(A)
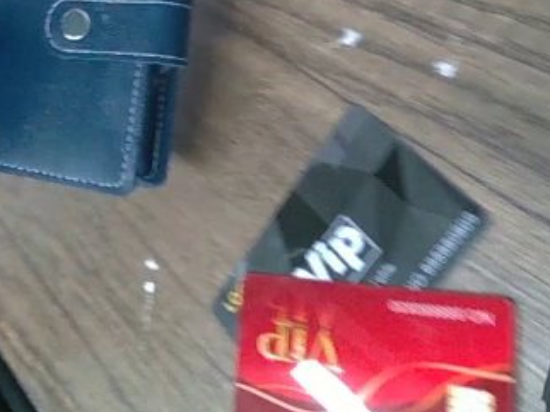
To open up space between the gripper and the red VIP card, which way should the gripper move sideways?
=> left
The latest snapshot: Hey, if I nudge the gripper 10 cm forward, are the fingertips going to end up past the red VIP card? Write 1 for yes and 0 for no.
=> 1
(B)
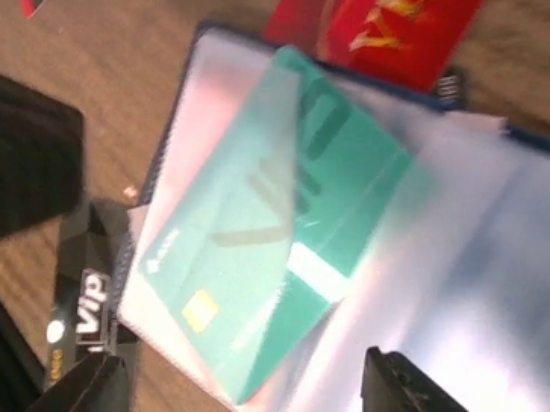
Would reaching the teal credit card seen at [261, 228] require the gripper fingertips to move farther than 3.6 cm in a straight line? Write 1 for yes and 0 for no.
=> 1
